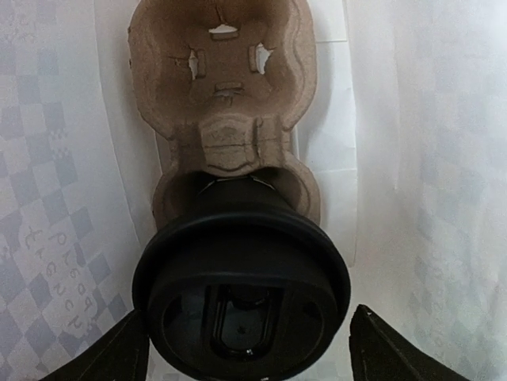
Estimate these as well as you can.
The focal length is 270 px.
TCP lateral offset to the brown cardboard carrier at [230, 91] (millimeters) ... left 12
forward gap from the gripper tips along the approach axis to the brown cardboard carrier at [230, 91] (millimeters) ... 131
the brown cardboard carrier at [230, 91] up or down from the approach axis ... up
